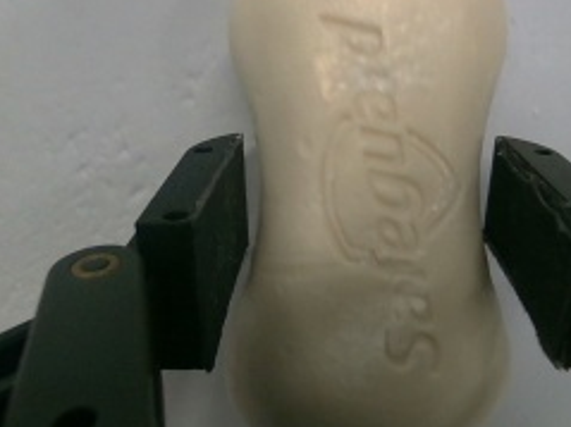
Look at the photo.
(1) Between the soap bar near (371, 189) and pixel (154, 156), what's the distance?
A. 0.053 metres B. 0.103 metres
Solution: A. 0.053 metres
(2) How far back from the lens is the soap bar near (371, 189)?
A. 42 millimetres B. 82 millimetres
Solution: B. 82 millimetres
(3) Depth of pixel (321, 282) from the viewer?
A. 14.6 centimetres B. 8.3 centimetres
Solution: B. 8.3 centimetres
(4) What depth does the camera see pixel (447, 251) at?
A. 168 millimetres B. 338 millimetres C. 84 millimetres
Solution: C. 84 millimetres
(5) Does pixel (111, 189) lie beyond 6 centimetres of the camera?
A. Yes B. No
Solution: A. Yes
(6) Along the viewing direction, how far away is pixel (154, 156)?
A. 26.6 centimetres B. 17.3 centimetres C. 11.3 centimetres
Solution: C. 11.3 centimetres
